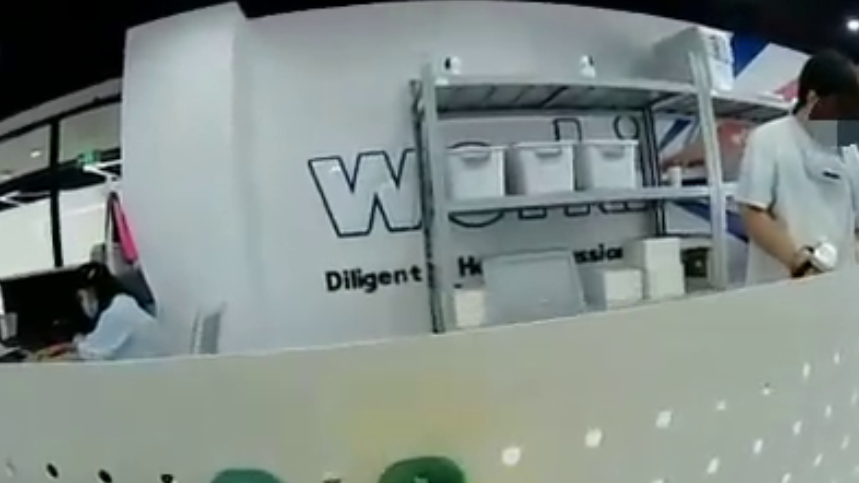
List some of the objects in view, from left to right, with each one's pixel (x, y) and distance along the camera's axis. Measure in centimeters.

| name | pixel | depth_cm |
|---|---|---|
| metal shelf rack | [438, 97] | 206.1 |
| white storage bin | [468, 304] | 205.9 |
| white storage bin | [473, 171] | 200.2 |
| white storage bin | [534, 167] | 201.2 |
| white storage bin | [602, 165] | 202.2 |
| white storage bin | [619, 287] | 218.7 |

